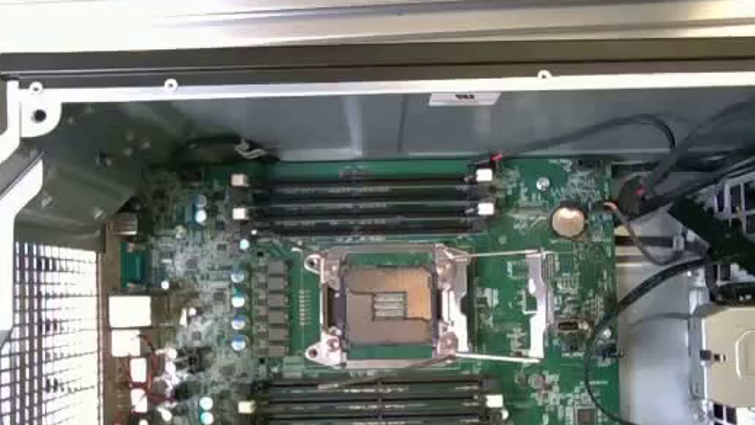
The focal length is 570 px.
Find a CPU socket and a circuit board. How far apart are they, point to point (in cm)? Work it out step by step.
CPU socket: at (393, 315), depth ≈ 35.6 cm
Circuit board: at (316, 302), depth ≈ 35.8 cm
Offset across the image ≈ 4.9 cm
Depth offset = 35.8 − 35.6 = 0.2 cm
Straight-line distance = √(offset across the image² + depth offset²) = √(4.9² + 0.2²) = 4.9 cm
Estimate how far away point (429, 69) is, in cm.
21.0
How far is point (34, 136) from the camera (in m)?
0.212
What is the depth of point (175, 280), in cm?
35.8
